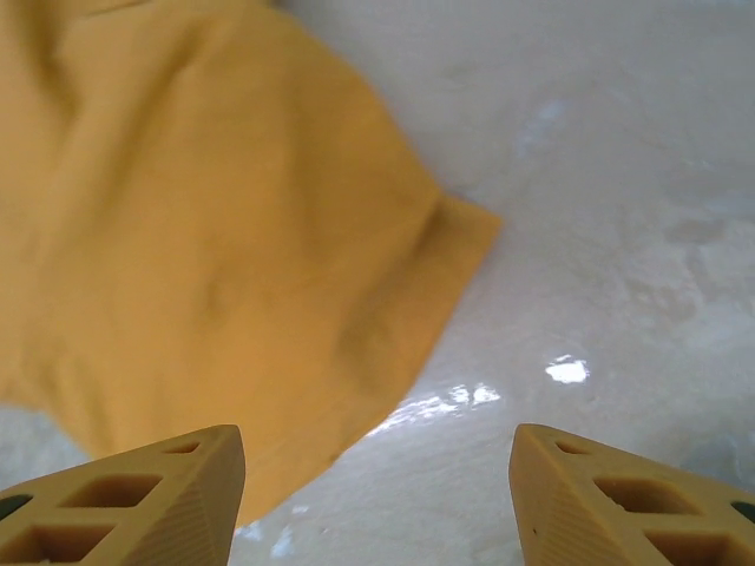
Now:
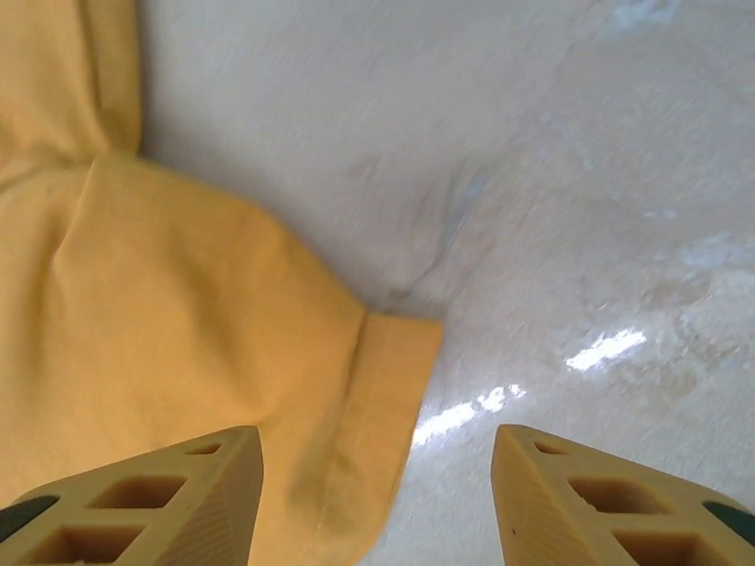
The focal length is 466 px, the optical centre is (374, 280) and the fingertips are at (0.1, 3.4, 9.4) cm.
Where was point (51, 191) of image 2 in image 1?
[201, 8]
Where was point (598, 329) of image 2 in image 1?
[625, 252]
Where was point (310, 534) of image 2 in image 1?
[345, 386]
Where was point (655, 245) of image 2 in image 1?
[687, 189]
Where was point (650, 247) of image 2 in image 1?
[683, 189]
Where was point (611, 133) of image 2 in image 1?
[674, 87]
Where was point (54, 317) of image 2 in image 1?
[155, 135]
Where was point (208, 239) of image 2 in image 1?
[318, 94]
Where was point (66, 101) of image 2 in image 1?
out of view
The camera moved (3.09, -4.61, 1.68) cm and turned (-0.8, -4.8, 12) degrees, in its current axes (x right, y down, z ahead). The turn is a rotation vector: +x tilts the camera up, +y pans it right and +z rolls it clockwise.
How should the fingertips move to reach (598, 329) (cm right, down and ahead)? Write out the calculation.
In image 1: (625, 252)
Lens distortion: small
With the camera's turn undone = (625, 252) rotated by (0.8, 4.8, -12) degrees = (665, 185)
Disparity in y = 185 - 329 = -144 px
Pixels from centre = 185 - 280 = -95 px
Depth = (focal length · move down - pixels from centre · move ahead) / disparity = (466 · (-4.61) - (-95) · 1.68) / (-144) = (-2148.26 - (-159.6)) / (-144) = -1988.66 / (-144) = 13.8 cm
Right of the camera = (x - centre x) · depth / focal length = (598 - 374) · 13.8 / 466 = 6.6 cm
Down from the camera = (y - centre y) · depth / focal length = (329 - 280) · 13.8 / 466 = 1.5 cm
From the fingertips = (right, down, depth) - fingertips = (6.6, 1.5, 13.8) - (0.1, 3.4, 9.4) = (6.5, -1.9, 4.4) cm
Would closing now pinch that exact spot? no
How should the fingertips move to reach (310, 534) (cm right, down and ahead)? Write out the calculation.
In image 1: (345, 386)
Lens distortion: small
With the camera's turn undone = (345, 386) rotated by (0.8, 4.8, -12) degrees = (406, 379)
Disparity in y = 379 - 534 = -155 px
Pixels from centre = 379 - 280 = 99 px
Depth = (focal length · move down - pixels from centre · move ahead) / disparity = (466 · (-4.61) - 99 · 1.68) / (-155) = (-2148.26 - 166.32) / (-155) = -2314.58 / (-155) = 14.9 cm
Right of the camera = (x - centre x) · depth / focal length = (310 - 374) · 14.9 / 466 = -2.0 cm
Down from the camera = (y - centre y) · depth / focal length = (534 - 280) · 14.9 / 466 = 8.1 cm
From the fingertips = (right, down, depth) - fingertips = (-2.0, 8.1, 14.9) - (0.1, 3.4, 9.4) = (-2.1, 4.7, 5.5) cm
Would closing now pinch that exact spot? no
